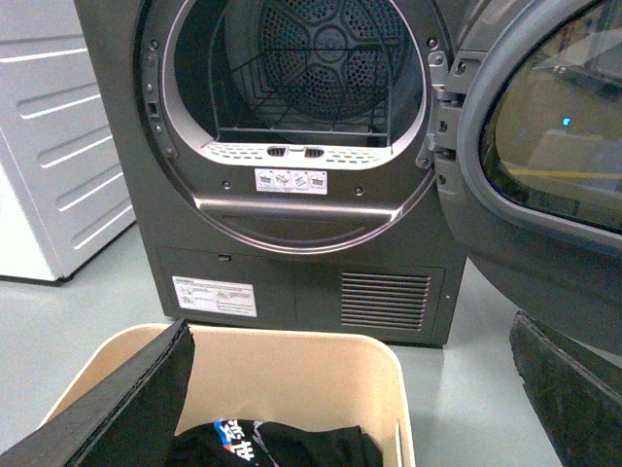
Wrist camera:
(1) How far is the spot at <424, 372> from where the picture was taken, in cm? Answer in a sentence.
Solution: In this image, the depth of the spot at <424, 372> is roughly 70.4 centimeters.
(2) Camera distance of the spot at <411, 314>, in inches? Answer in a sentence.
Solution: From the lens, the spot at <411, 314> is about 28.8 inches away.
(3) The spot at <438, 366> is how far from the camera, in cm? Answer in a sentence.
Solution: The spot at <438, 366> lies at roughly 71.5 centimeters from the camera.
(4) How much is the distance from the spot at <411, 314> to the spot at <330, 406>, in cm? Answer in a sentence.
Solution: The 3D distance between the spot at <411, 314> and the spot at <330, 406> comes to 26.1 centimeters.
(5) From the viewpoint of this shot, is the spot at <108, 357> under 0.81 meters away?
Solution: yes
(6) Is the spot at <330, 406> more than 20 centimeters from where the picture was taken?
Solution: yes
